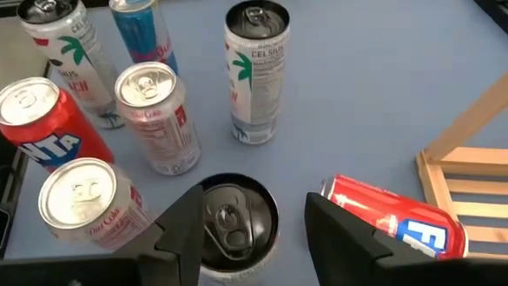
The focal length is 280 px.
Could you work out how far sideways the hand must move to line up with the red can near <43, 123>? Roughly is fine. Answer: Best guess: 0.17 metres left.
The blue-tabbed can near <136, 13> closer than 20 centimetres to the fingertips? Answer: no
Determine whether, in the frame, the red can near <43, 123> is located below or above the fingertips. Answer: The red can near <43, 123> appears above the fingertips in the frame.
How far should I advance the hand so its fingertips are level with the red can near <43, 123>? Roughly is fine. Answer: 0.14 metres in the pointing direction.
